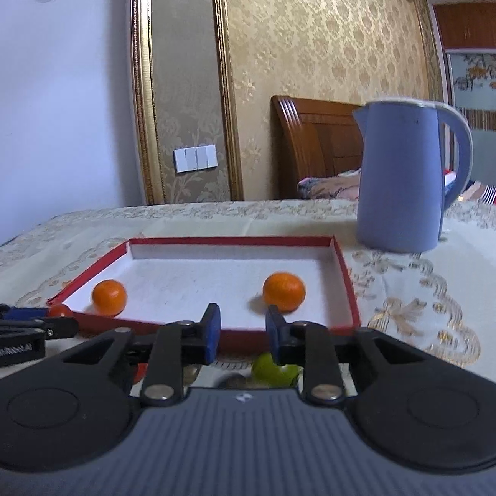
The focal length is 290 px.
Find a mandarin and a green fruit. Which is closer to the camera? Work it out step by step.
Mandarin: at (284, 289), depth ≈ 28.0 cm
Green fruit: at (264, 372), depth ≈ 18.9 cm
Comparison: 18.9 < 28.0
Closer to the camera: green fruit
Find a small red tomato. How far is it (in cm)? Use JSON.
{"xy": [55, 311], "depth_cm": 20.9}
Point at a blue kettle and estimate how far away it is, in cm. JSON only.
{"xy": [403, 204], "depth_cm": 37.2}
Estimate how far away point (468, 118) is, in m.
2.36
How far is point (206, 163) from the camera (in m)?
1.11
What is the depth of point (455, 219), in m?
0.49
